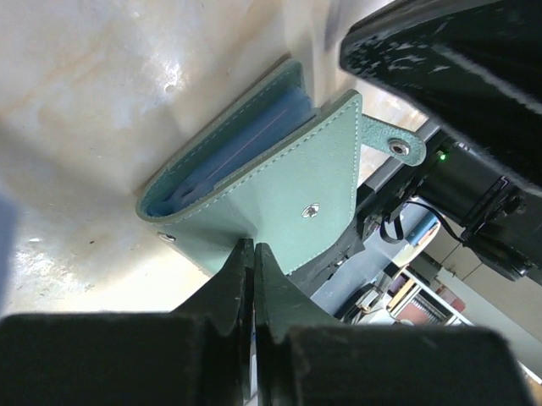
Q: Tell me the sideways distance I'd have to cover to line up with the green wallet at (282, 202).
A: Right: 1.1 centimeters.
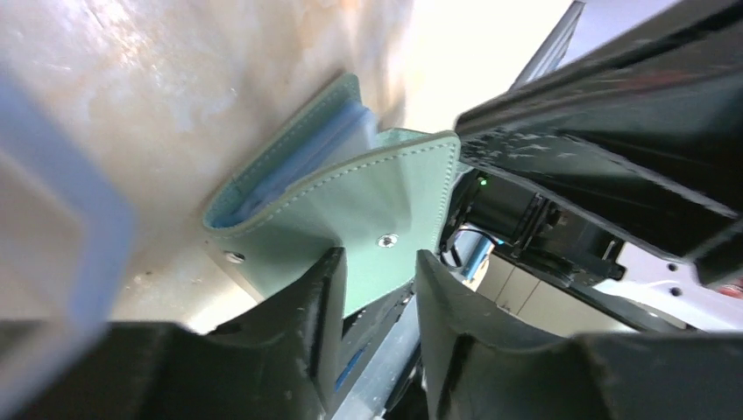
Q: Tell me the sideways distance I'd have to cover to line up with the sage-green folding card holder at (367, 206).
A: Left: 0.3 centimeters.
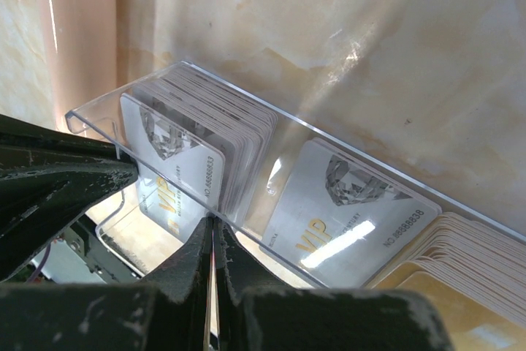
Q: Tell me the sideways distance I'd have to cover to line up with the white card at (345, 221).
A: Right: 5.7 centimeters.
